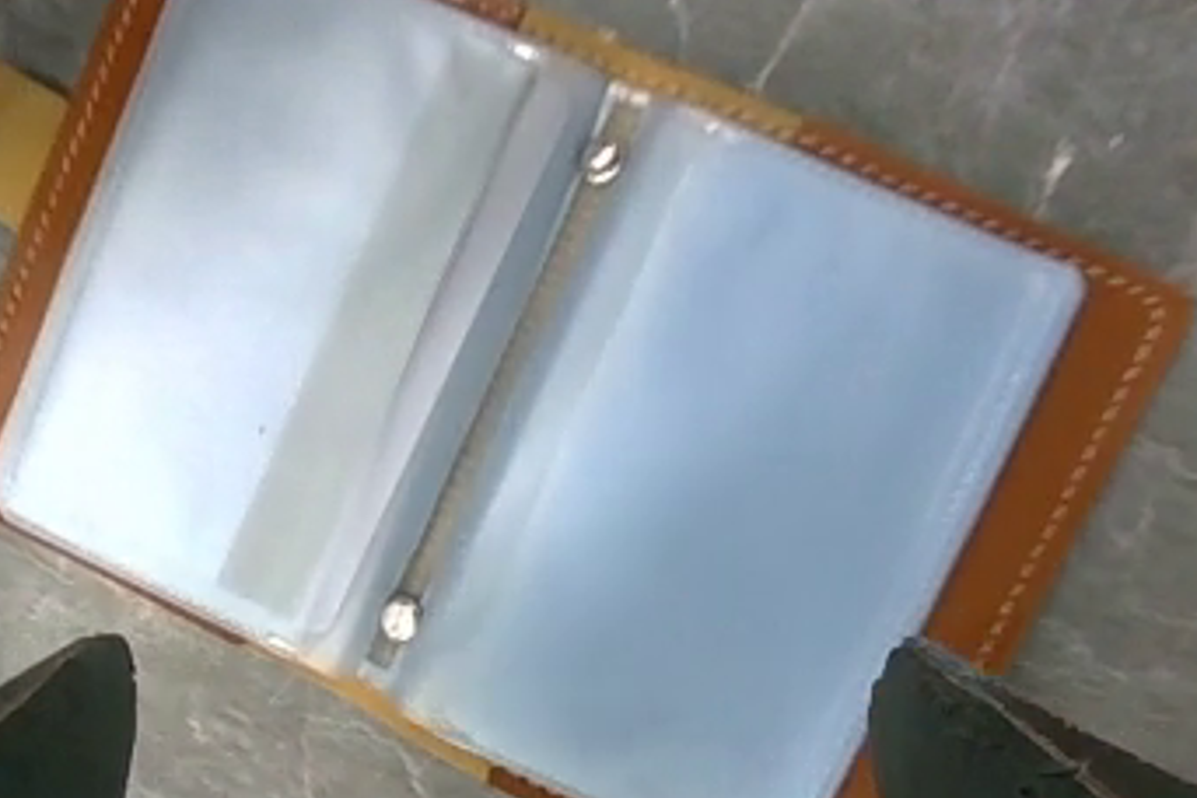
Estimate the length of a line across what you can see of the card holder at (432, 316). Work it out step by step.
True size ≈ 15.6 cm
Edge pixels: (59, 148), (1016, 627)
Apparent size = sqrt((1016 - 59)^2 + (627 - 148)^2) = 1070 px
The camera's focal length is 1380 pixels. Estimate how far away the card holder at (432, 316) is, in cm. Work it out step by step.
Depth = focal length * true size / apparent size = 1380 * 15.6 / 1070 = 20.1 cm
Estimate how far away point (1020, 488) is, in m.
0.185
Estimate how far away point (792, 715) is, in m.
0.190
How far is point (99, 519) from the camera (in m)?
0.206
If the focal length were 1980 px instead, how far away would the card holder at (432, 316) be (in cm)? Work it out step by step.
Depth = focal length * true size / apparent size = 1980 * 15.6 / 1070 = 28.9 cm
